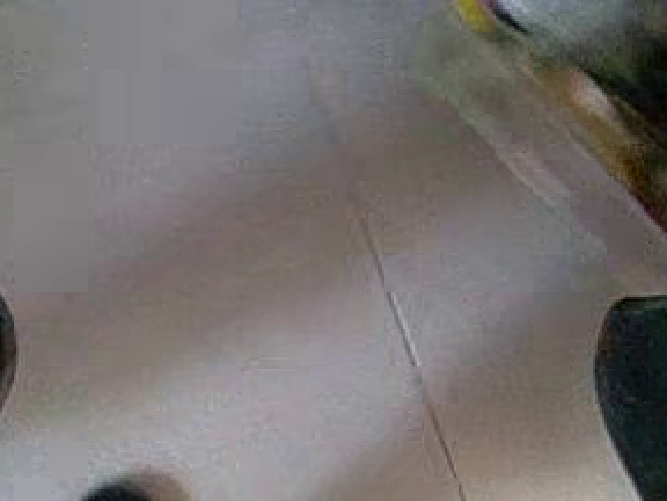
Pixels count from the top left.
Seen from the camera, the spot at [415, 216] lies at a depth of 67.8 cm.
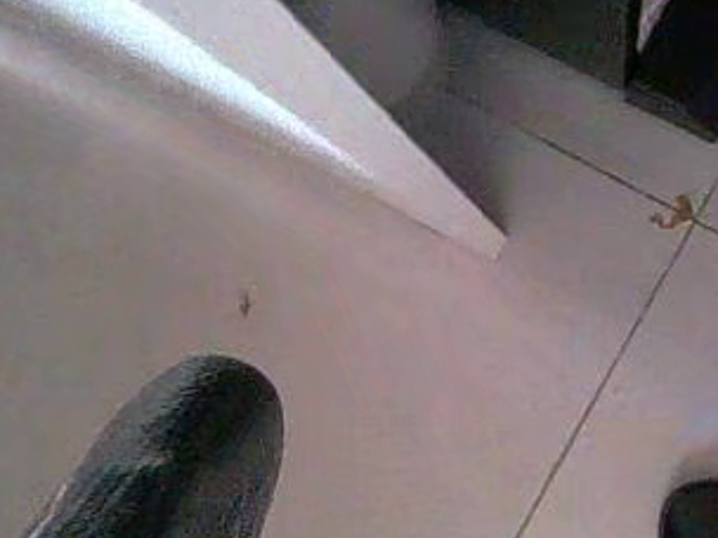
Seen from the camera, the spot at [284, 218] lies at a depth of 69.3 cm.
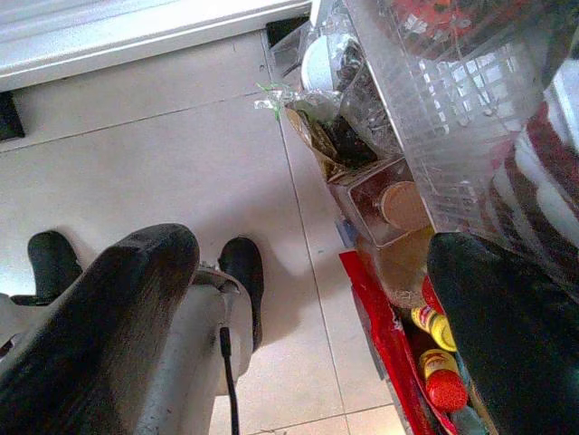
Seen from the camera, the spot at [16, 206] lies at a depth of 63.1 cm.
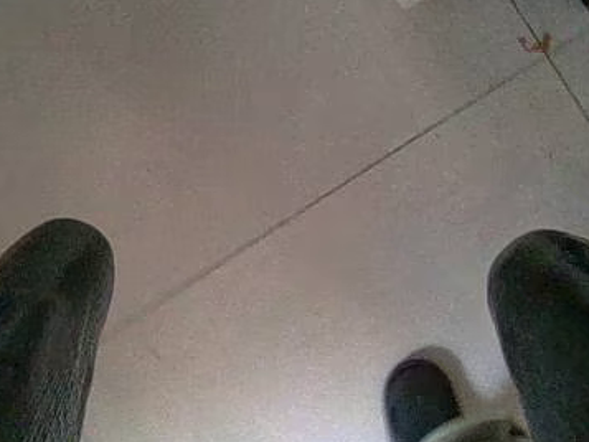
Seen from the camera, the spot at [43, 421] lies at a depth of 7.0 cm.
